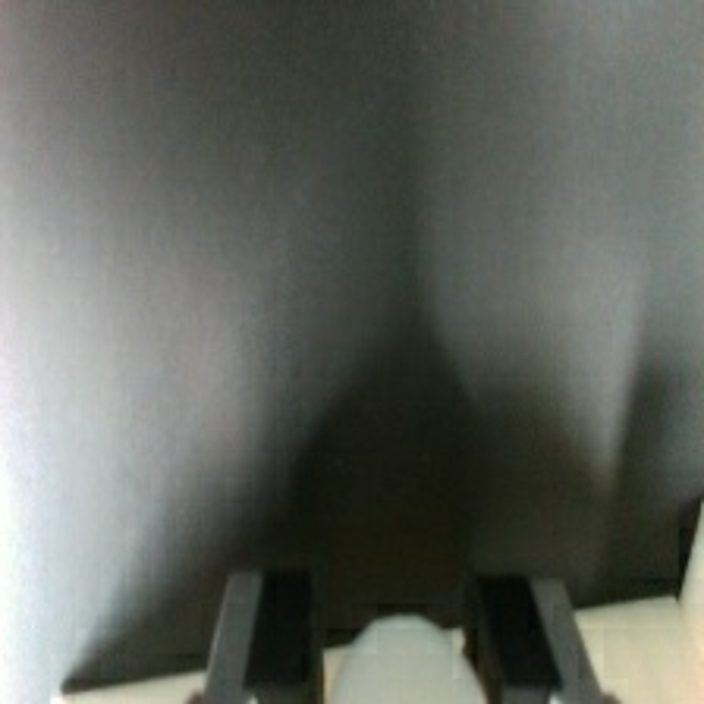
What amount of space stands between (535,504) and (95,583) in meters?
0.078

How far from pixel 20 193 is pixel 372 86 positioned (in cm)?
4.7

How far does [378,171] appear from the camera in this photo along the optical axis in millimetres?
69

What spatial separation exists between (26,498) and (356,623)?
0.057 m

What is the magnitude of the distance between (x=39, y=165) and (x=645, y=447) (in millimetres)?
98

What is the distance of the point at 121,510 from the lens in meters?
0.082

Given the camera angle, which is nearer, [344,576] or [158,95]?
[158,95]

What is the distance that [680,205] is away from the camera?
2.96 inches

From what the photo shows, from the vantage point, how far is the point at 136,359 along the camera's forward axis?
2.92 inches

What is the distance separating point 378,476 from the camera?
0.279 feet

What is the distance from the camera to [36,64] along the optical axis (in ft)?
0.201

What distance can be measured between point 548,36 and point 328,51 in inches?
1.15

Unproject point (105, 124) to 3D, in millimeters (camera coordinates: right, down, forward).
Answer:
(-32, -16, 64)

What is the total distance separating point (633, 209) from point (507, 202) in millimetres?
20

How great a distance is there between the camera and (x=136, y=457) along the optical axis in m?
0.079

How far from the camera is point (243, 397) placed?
7.8 cm

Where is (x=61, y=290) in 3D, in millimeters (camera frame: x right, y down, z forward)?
(-42, -4, 70)

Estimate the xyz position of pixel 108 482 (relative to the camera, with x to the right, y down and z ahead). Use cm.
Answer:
(-4.0, 1.2, 8.0)

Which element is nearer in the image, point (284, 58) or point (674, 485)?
point (284, 58)

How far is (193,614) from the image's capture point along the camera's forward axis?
90 mm

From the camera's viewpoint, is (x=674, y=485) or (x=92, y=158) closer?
(x=92, y=158)
